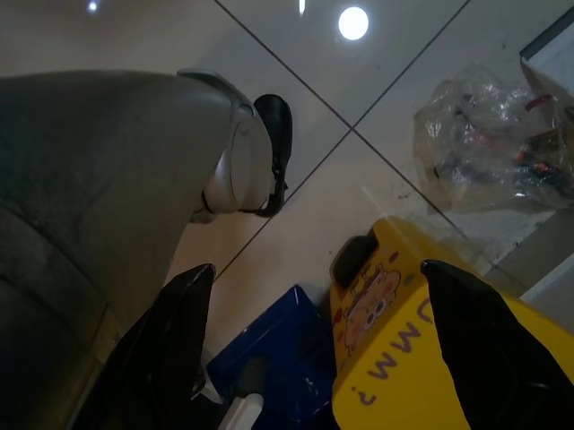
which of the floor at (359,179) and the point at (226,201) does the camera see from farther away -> floor at (359,179)
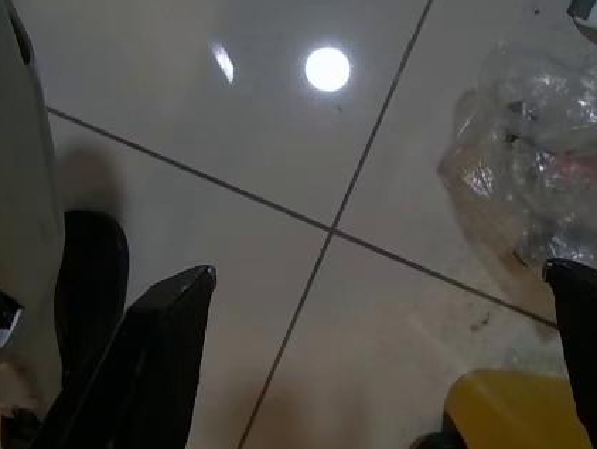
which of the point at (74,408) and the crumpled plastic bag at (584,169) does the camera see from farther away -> crumpled plastic bag at (584,169)
